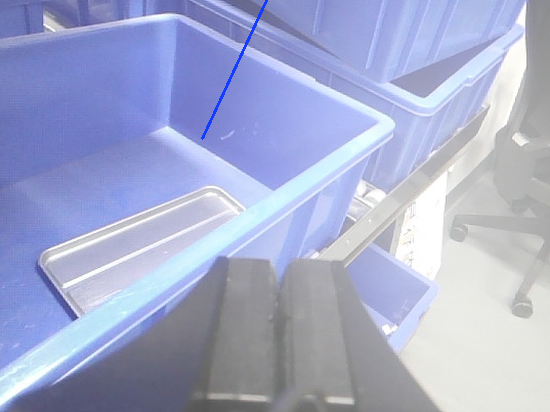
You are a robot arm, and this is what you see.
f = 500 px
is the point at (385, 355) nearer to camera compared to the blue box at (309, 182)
yes
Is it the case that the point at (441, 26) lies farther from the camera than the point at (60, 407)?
yes
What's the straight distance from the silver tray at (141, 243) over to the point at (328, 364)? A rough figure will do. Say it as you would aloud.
four hundred sixty-seven millimetres
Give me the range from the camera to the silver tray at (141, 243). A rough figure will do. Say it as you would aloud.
five hundred twenty-seven millimetres
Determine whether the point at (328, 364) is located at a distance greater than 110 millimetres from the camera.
no
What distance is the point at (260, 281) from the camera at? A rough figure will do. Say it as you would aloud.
one hundred eight millimetres
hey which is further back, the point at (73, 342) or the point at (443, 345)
the point at (443, 345)
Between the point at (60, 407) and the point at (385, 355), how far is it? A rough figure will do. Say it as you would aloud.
fifty millimetres
